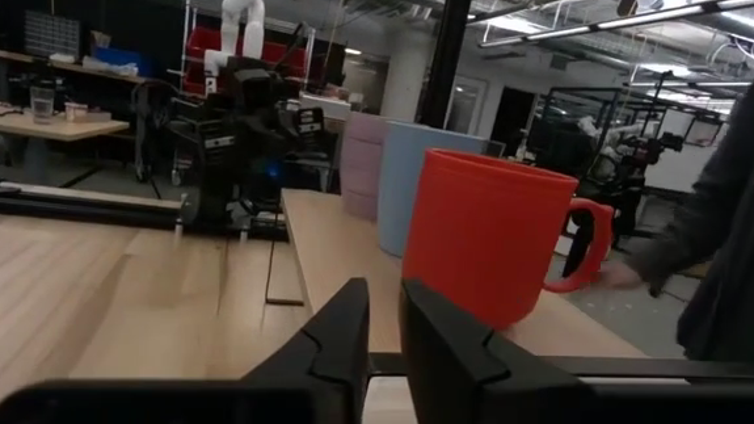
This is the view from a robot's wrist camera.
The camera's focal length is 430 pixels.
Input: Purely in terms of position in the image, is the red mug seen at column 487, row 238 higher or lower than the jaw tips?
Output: Higher
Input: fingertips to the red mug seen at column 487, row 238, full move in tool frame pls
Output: Right 60 millimetres, then down 25 millimetres, then forward 111 millimetres
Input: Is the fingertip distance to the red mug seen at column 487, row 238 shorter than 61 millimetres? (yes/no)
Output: No
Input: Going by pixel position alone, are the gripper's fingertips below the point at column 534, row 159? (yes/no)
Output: Yes
